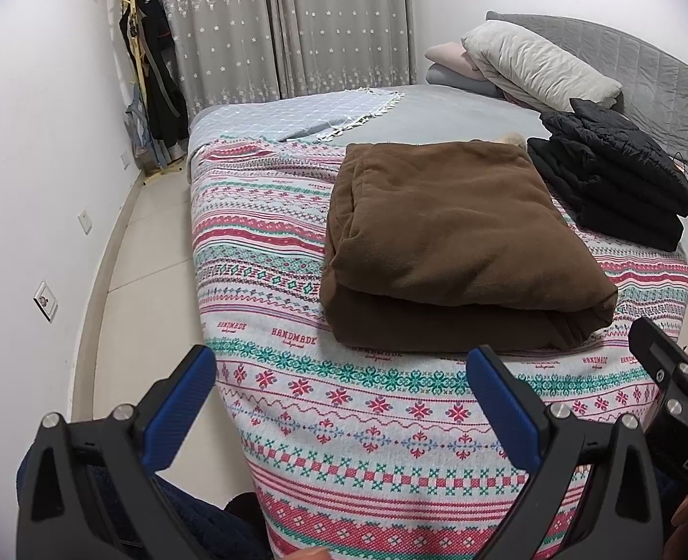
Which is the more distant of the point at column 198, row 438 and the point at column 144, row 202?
the point at column 144, row 202

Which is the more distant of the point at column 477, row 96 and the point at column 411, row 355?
the point at column 477, row 96

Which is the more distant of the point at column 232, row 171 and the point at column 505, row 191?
the point at column 232, row 171

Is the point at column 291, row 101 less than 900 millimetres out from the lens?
no

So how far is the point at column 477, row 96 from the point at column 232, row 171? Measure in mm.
1489 millimetres

